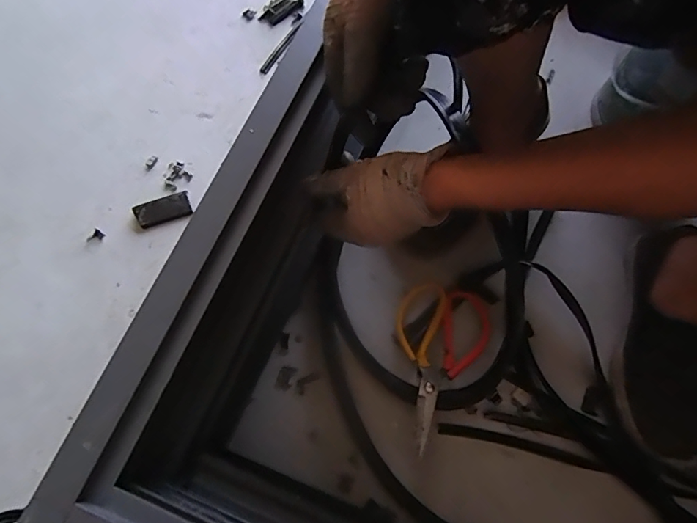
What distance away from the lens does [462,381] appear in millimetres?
488

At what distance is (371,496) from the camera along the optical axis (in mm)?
469

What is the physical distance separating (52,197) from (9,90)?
0.209 metres

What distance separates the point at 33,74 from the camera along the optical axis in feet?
2.189

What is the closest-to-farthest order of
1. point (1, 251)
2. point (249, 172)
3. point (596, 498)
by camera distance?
point (249, 172) → point (596, 498) → point (1, 251)

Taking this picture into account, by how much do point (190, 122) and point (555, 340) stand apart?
54.3cm

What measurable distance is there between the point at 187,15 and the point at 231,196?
0.522 meters

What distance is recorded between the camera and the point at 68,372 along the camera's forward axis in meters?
0.522

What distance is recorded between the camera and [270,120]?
0.337m

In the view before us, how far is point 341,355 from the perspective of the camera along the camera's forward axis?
0.519 m

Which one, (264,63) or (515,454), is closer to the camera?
(515,454)

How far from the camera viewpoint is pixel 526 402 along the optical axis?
1.587ft

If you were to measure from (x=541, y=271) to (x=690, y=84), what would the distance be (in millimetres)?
249

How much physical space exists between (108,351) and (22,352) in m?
0.101

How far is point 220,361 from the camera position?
0.354m

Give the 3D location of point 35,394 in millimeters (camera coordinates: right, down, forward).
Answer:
(-351, 149, 517)

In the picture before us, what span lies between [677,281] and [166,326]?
478 mm

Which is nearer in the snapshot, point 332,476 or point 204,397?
point 204,397

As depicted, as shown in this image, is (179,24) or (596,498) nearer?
(596,498)

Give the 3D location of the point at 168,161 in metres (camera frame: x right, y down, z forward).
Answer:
(-0.237, -0.131, 0.599)

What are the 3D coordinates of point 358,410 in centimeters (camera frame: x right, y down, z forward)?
(1.1, 16.6, 50.2)

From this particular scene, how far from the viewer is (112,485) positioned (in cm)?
27.3

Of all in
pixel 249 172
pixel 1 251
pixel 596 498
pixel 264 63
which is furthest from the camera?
pixel 264 63
